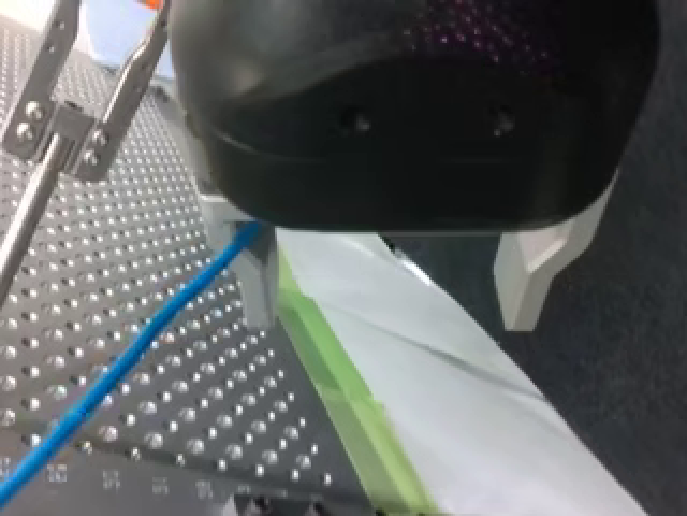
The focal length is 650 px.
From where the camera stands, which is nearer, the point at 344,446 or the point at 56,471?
the point at 56,471

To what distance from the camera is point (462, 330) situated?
0.708m

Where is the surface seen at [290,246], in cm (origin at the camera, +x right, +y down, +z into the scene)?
(-4.9, -1.1, 60.2)

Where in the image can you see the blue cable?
[114,373]

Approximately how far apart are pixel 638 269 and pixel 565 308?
85 mm

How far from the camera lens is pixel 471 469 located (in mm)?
421

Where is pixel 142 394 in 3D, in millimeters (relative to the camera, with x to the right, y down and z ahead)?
(-93, 63, 301)

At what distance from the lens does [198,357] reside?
0.352 m

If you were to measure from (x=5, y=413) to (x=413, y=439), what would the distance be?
243 millimetres

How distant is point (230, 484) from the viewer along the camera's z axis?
0.281 m

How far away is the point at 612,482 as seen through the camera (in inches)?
21.72

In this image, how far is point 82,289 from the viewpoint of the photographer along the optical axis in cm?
34.9

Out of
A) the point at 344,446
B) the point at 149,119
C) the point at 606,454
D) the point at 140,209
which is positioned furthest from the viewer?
the point at 149,119

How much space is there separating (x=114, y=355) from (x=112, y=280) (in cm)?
7.0

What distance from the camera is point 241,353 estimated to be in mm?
381

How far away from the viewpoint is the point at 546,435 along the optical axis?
0.558 m

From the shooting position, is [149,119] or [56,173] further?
[149,119]

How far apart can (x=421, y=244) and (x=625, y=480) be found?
41.6 cm
